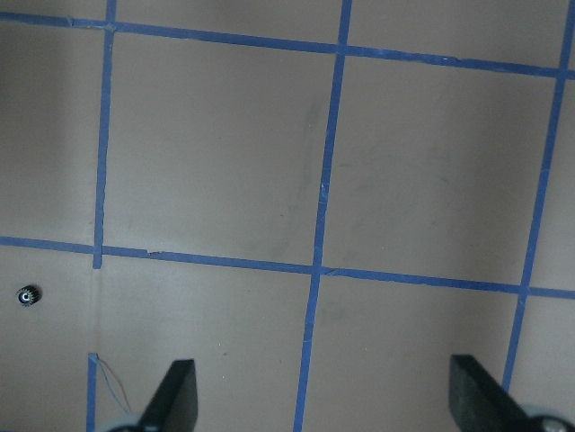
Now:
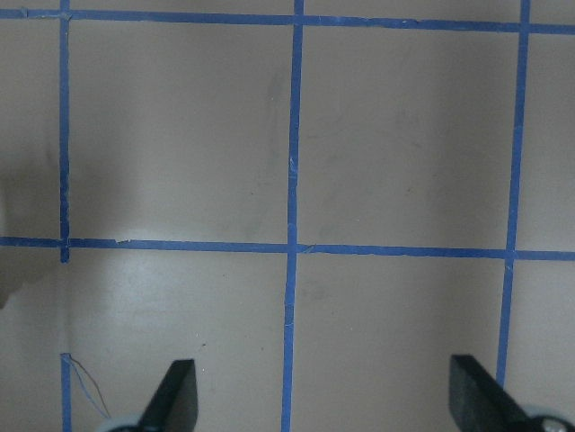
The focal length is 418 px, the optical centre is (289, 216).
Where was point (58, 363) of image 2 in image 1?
[86, 362]
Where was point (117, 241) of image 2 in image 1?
[148, 252]
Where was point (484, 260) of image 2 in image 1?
[499, 294]
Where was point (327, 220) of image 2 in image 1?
[352, 246]
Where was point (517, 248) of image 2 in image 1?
[530, 285]
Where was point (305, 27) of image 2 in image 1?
[347, 57]
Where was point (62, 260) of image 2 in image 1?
[95, 266]
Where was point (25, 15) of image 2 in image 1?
[70, 24]
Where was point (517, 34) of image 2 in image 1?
[553, 79]
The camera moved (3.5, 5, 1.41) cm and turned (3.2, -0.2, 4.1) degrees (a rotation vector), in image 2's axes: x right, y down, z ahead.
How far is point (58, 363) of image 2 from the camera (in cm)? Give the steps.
Match in image 1: (86, 362)
Lens distortion: small
With the camera's turn undone = (86, 362) rotated by (-3.2, 0.2, -4.1) degrees = (95, 403)
Shift in y = 403 - 363 = 40 px
Pixels from centre = 403 - 216 = 187 px
Depth = (focal length × move down - pixels from centre × move ahead) / shift = (418 × 5 - 187 × 1.41) / 40 = (2090 - 263.67) / 40 = 1826.33 / 40 = 45.7 cm
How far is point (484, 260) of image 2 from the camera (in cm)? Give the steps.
Match in image 1: (499, 294)
Lens distortion: small
With the camera's turn undone = (499, 294) rotated by (-3.2, 0.2, -4.1) degrees = (509, 303)
Shift in y = 303 - 260 = 43 px
Pixels from centre = 303 - 216 = 87 px
Depth = (focal length × move down - pixels from centre × move ahead) / shift = (418 × 5 - 87 × 1.41) / 43 = (2090 - 122.67) / 43 = 1967.33 / 43 = 45.8 cm
